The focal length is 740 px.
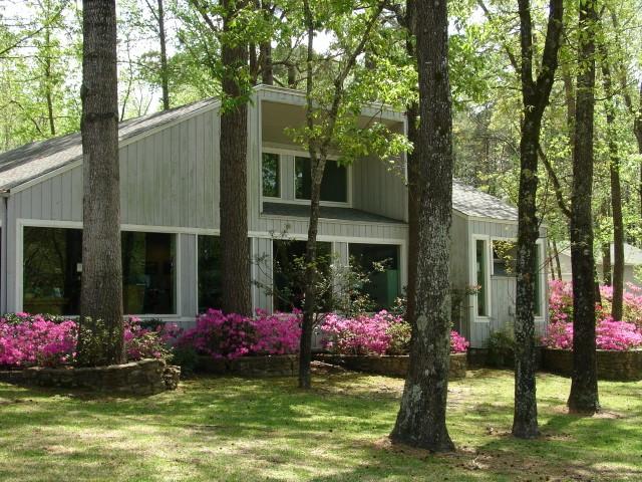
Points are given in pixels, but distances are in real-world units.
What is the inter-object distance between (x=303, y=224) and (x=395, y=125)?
3.78 metres

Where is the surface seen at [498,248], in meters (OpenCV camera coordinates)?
(4.44, 0.19, 18.67)

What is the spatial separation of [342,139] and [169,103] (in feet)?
73.6

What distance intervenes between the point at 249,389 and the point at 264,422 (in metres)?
2.86

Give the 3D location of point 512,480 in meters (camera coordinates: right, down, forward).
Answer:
(1.84, 2.30, 7.15)

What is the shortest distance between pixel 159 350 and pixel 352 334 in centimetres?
501

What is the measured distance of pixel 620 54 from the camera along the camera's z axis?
1402 centimetres

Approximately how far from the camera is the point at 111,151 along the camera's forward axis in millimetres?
11188

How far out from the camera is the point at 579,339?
1219 cm

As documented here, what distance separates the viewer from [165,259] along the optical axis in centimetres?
1485

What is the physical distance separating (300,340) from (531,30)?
662 centimetres

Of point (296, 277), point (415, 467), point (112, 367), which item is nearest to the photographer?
point (415, 467)

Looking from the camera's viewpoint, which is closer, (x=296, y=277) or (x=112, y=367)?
(x=112, y=367)

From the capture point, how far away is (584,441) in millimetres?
9742

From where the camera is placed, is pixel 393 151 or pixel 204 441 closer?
pixel 204 441

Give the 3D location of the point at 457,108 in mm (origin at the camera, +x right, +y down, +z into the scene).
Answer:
(2303, -2218, 12516)

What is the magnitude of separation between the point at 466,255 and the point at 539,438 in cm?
879

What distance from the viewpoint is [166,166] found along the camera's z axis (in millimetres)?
14945

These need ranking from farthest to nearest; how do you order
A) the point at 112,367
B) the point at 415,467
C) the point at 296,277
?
the point at 296,277 → the point at 112,367 → the point at 415,467

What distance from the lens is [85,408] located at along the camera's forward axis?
31.1 ft

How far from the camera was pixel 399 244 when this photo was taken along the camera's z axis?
60.4 feet

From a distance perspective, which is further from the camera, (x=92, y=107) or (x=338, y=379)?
(x=338, y=379)

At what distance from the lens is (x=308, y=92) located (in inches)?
497
